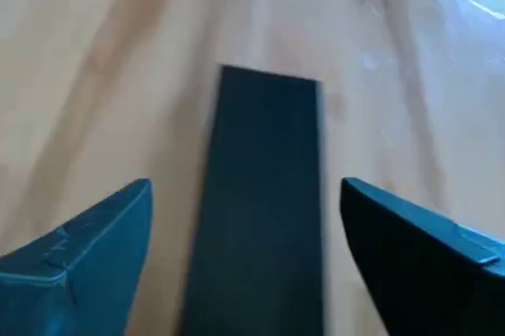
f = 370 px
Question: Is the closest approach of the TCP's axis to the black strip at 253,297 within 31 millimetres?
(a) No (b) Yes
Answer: a

